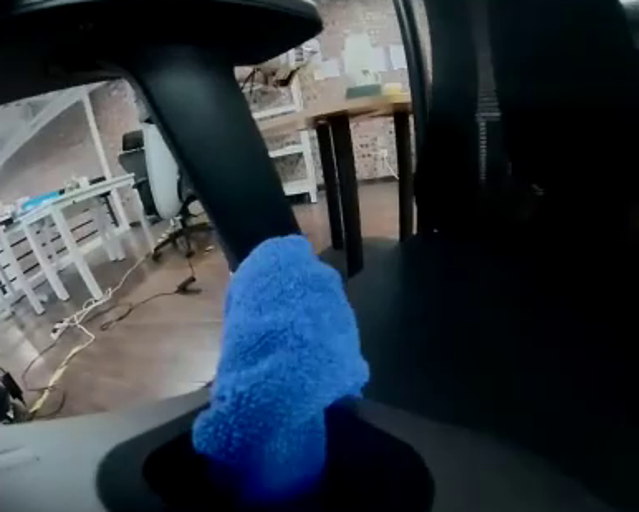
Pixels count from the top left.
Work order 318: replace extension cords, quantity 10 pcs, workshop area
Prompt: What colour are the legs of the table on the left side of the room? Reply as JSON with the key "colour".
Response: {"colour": "white"}

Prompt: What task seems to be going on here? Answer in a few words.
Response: Handling a cloth, perhaps for wiping

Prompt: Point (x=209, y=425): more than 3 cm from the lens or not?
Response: Yes

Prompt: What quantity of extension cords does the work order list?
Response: 10 pcs

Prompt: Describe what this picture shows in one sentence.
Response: A fuzzy blue cloth is seen up close among dark black parts, with a room behind it containing a brick wall, tables, an office chair and cables on the floor.

